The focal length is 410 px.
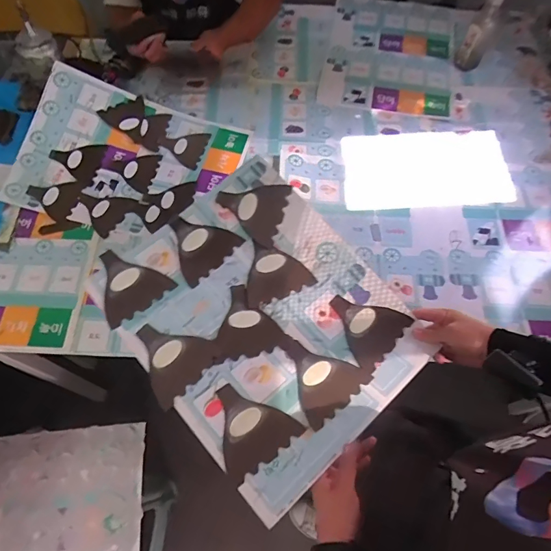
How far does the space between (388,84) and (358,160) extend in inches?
7.31

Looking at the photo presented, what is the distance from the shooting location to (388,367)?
64.4 cm

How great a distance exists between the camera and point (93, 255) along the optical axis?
2.952 feet

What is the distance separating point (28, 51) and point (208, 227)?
69.3 centimetres

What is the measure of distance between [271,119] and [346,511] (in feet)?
2.771

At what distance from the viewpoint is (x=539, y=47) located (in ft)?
2.884

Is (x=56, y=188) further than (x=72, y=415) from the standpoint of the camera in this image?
No

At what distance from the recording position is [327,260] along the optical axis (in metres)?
0.695

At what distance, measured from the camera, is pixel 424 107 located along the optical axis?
938mm

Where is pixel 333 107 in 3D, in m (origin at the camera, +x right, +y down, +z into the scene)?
(0.135, -0.395, 0.971)

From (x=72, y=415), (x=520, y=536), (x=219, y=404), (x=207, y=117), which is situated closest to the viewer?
(x=520, y=536)

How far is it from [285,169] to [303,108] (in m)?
0.171

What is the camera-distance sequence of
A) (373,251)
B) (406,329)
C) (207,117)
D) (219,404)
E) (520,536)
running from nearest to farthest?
(520,536) < (219,404) < (406,329) < (373,251) < (207,117)

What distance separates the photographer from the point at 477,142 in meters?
1.003

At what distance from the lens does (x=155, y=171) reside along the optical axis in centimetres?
97.5

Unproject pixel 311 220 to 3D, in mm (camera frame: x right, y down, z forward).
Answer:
(62, -94, 706)

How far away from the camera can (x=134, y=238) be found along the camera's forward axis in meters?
0.914

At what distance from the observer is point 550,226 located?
90.2 cm

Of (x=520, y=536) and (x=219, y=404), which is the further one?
(x=219, y=404)

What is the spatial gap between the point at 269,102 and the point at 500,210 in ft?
1.949

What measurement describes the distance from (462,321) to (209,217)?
17.42 inches

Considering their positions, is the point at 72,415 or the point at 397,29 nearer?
the point at 397,29

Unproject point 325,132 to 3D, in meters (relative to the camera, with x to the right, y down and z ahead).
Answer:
(0.117, -0.332, 0.963)
